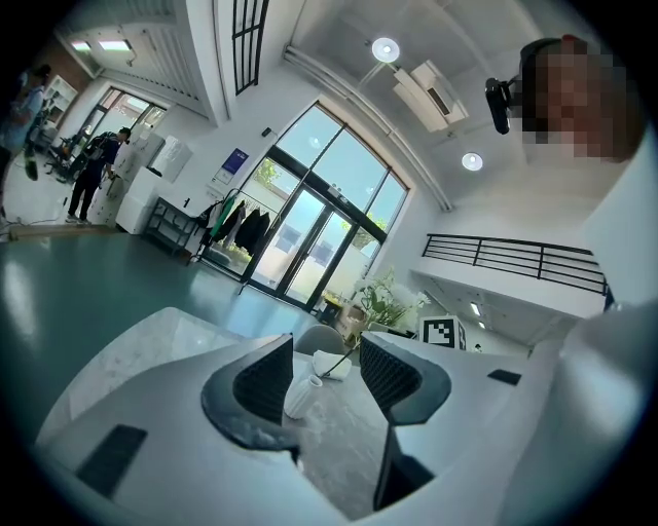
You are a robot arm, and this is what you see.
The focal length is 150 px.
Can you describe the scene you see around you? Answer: You are in a bright, high-ceilinged indoor space with white walls, a green floor and tall windows around a glass entrance. Your black gripper fingers are over a pale marbled table, with white flowers and a cube bearing a black-and-white marker beyond it. A person with a blurred face is close by on the right, and other people are in the background on the left.
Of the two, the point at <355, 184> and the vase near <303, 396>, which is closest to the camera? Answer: the vase near <303, 396>
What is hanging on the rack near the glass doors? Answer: Several dark clothes.
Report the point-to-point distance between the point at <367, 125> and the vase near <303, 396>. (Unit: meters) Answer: about 4.91 meters
